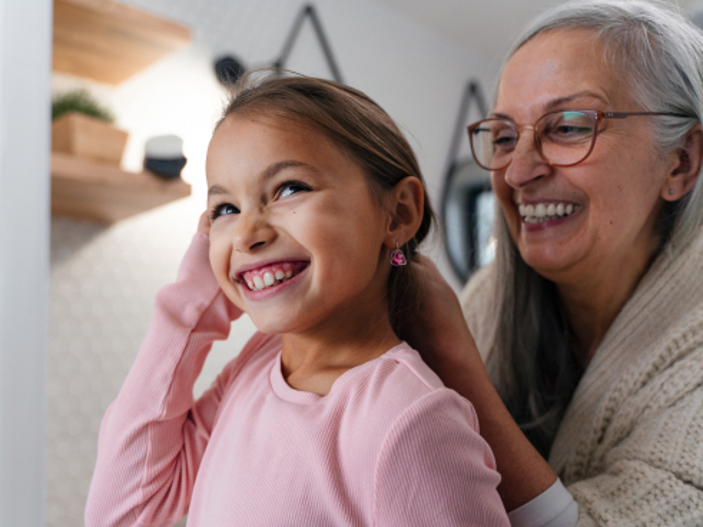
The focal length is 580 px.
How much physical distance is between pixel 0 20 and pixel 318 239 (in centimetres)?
33

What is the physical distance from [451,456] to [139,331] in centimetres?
45

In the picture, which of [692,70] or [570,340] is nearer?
[692,70]

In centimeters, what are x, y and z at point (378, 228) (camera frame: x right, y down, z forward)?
(2, -3, 50)

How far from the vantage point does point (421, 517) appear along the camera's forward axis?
15.1 inches

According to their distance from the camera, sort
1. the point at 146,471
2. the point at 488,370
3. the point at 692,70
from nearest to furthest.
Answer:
the point at 146,471 < the point at 692,70 < the point at 488,370

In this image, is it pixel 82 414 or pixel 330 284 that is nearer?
pixel 330 284

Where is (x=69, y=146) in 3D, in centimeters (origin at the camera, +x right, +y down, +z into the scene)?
(-40, -17, 85)

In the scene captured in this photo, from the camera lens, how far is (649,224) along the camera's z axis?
0.76 metres

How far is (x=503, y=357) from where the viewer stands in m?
0.82

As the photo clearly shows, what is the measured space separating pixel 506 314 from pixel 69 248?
59 cm

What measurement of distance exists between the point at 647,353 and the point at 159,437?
0.54 metres

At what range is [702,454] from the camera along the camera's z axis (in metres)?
0.54

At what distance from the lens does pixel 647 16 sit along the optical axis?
2.26 ft

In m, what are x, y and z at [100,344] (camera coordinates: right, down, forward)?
(-0.30, 0.10, 0.71)

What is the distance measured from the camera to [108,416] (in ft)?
1.87

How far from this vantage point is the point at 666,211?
2.49ft

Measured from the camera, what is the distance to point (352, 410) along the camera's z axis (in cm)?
44

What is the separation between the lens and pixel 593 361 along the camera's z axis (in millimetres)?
712

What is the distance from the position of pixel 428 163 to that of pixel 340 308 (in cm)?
29

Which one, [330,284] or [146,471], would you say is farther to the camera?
[146,471]

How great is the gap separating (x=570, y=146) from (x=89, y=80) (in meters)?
0.64

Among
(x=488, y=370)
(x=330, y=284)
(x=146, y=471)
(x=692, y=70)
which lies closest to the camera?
(x=330, y=284)
